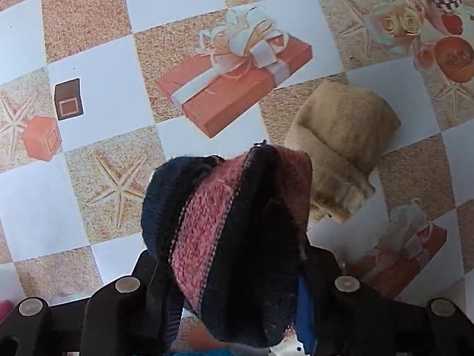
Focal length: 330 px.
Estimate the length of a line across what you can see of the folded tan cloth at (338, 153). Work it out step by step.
Physical span: about 5.0 cm
Opposite edges: (287, 133), (374, 168)
Span in the image = sqrt((374 - 287)^2 + (168 - 133)^2) = 94 px
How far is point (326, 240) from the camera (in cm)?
20.2
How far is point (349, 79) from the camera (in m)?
0.21
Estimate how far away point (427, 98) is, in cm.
21.8
